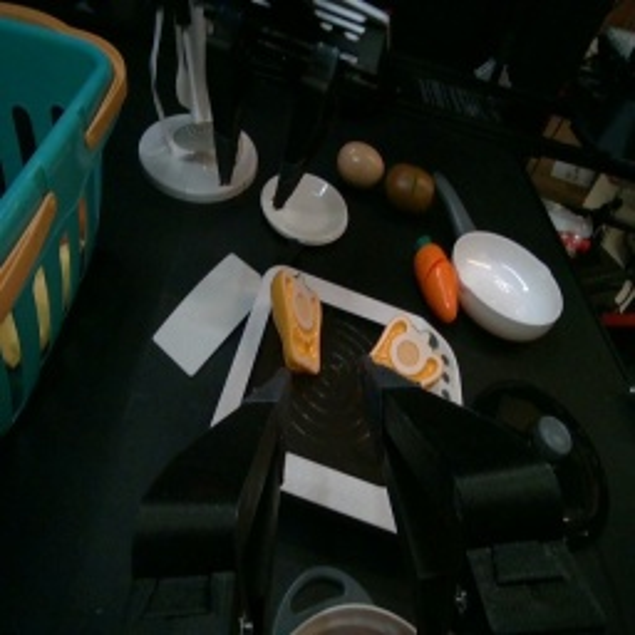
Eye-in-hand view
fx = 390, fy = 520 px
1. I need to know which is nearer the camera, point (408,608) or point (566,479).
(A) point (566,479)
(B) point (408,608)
B
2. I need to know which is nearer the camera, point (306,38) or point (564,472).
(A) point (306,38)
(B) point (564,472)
A
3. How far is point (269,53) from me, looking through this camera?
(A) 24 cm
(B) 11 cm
A
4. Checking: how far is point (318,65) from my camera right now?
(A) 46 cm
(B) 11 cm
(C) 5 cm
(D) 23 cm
D
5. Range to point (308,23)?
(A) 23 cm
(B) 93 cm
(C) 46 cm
A
